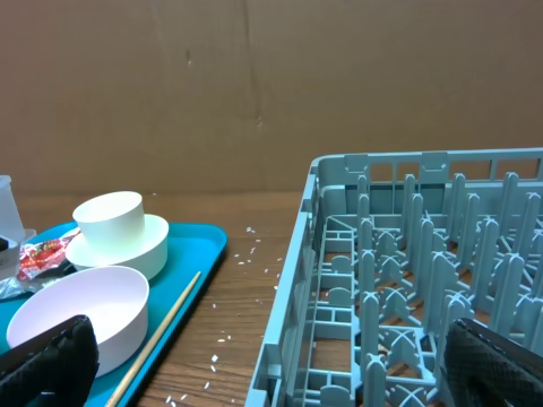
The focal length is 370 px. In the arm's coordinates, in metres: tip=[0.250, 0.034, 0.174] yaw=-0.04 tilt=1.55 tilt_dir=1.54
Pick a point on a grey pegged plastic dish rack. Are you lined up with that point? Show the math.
Grey pegged plastic dish rack: pixel (454, 226)
Where the gripper would land if it went straight down: below the picture
Offset right in the picture ≈ 0.204 m
Offset up in the picture ≈ 0.314 m
Picture right, in the arm's axes = (cos(yaw), sin(yaw)) = (cos(-0.04), sin(-0.04)) = (0.999, -0.040)
Picture up, in the arm's axes = (-sin(yaw), cos(yaw)) = (0.040, 0.999)
Move = offset right × picture right + offset up × picture up = 0.204 × (0.999, -0.040) + 0.314 × (0.040, 0.999) = (0.216, 0.306) m
Target = tip + move = (0.250, 0.034) + (0.216, 0.306) = (0.466, 0.340) m
Distance to move = √(0.216² + 0.306²) = 0.375 m
Lined up (within 0.02 m)? 0.375 ≥ 0.02, so no
